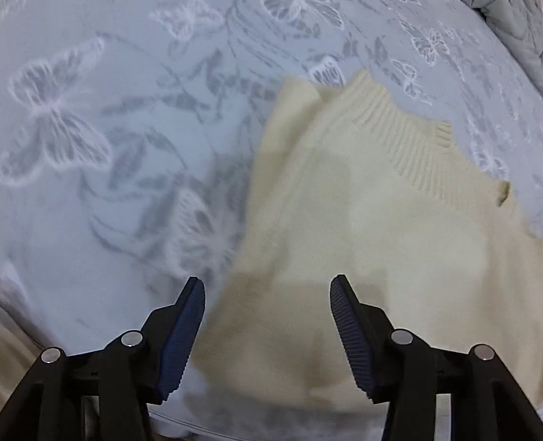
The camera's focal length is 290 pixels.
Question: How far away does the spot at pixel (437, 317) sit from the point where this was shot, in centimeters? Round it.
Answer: The spot at pixel (437, 317) sits about 21cm away.

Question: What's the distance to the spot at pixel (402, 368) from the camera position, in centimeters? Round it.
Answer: I'd say 6cm.

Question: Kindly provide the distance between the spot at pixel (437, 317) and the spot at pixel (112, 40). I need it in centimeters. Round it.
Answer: About 36cm apart.

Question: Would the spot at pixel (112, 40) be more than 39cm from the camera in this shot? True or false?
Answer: false

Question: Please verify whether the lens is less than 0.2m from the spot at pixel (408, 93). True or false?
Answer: false

